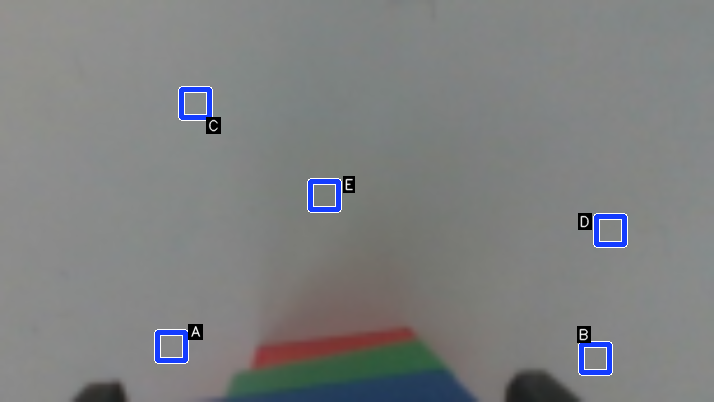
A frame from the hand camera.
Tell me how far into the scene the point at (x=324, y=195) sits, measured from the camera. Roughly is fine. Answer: That's 27 cm.
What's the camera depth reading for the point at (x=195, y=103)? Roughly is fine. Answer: Its depth is about 27 cm.
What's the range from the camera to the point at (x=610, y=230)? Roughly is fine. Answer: I'd estimate 28 cm.
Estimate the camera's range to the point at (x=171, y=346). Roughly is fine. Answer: That's 26 cm.
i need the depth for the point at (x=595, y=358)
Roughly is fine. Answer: 27 cm.
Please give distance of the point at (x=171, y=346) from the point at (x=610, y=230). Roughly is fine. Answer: Around 14 cm, point to point.
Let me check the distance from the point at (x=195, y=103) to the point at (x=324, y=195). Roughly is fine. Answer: Around 5 cm.
